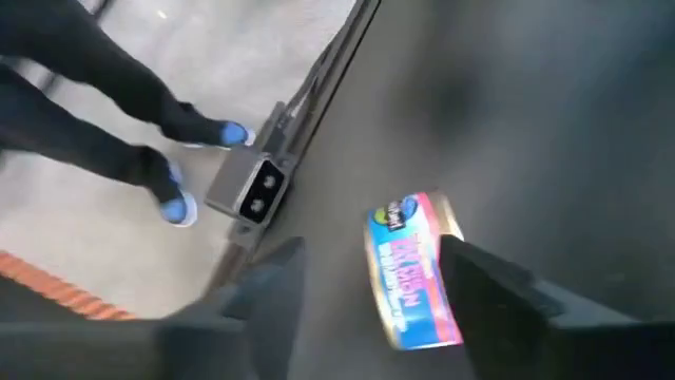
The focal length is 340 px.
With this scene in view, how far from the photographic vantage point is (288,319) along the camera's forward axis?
0.08 metres

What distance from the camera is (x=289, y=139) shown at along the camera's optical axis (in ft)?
0.91

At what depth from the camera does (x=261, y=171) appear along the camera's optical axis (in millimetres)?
223

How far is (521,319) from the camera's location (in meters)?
0.06

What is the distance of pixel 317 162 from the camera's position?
10.59 inches

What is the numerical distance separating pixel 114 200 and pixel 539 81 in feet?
4.69

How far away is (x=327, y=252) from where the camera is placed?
9.78 inches

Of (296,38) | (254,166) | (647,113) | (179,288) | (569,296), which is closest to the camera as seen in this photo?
(569,296)

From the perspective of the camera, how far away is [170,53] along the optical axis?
1377 mm

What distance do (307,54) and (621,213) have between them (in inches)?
48.98

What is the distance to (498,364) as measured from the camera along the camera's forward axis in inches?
2.87

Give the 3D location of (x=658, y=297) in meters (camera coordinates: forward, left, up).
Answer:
(0.216, -0.200, -0.067)

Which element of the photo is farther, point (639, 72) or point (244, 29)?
point (244, 29)

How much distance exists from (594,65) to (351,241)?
0.23 meters

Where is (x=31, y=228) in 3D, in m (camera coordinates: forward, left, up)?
(1.273, 1.183, -0.140)

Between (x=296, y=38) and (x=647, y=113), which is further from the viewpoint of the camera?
(x=296, y=38)

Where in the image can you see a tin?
(415, 268)

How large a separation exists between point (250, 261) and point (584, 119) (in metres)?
0.27
